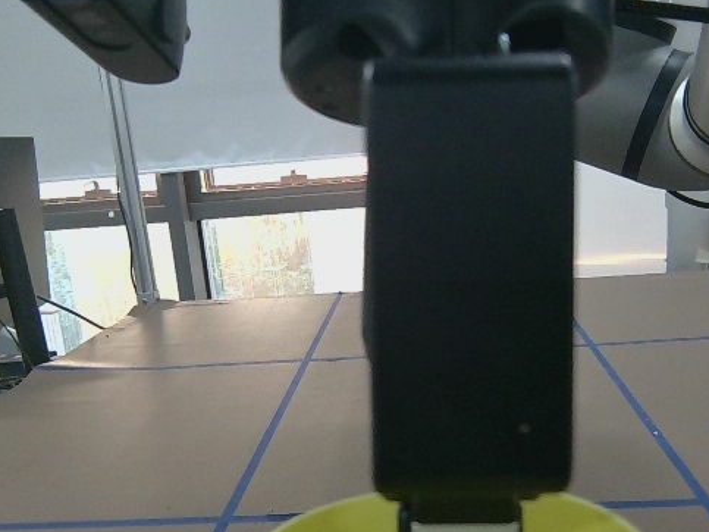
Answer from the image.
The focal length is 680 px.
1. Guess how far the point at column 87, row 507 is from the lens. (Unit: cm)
62.3
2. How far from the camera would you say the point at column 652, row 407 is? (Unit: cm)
72.1
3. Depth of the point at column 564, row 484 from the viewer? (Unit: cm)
10.0
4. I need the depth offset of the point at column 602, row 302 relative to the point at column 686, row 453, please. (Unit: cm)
52.1
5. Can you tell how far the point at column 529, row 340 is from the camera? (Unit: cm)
9.7
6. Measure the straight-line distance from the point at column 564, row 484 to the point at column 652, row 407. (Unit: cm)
69.8
